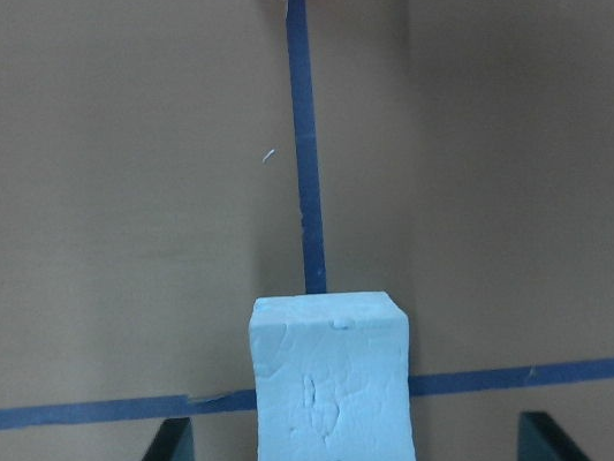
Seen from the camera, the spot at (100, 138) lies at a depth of 24.6 centimeters.
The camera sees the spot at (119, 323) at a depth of 25.0 centimeters.
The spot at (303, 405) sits 19.3 centimeters from the camera.
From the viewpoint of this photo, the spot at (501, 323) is 25.4 centimeters away.
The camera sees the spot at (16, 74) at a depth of 24.3 centimeters.
